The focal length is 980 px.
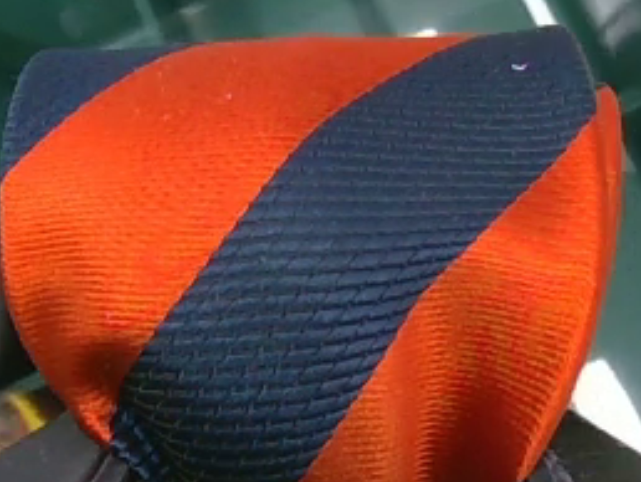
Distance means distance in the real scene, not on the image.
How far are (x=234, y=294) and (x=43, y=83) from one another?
3.3 cm

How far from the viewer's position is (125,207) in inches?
3.57

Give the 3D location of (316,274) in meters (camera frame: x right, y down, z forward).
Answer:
(0.000, 0.003, 0.087)

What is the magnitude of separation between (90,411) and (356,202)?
31mm

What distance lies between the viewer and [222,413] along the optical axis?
8.6 centimetres

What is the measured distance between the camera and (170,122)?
0.095 meters

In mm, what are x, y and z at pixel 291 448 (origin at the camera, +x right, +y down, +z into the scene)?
(-2, 18, 85)

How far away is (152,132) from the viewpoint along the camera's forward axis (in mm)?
94

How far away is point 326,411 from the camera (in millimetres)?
85

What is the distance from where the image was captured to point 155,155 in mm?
93

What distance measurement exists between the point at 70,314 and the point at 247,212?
0.73 inches

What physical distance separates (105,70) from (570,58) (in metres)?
0.048

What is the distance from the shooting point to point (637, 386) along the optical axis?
29.8 cm

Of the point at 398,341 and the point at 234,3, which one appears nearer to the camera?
the point at 398,341

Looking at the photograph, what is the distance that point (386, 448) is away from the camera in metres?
0.086

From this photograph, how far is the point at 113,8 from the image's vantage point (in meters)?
0.315

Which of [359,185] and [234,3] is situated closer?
[359,185]

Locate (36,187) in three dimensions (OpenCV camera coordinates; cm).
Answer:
(-2.7, -0.5, 9.3)
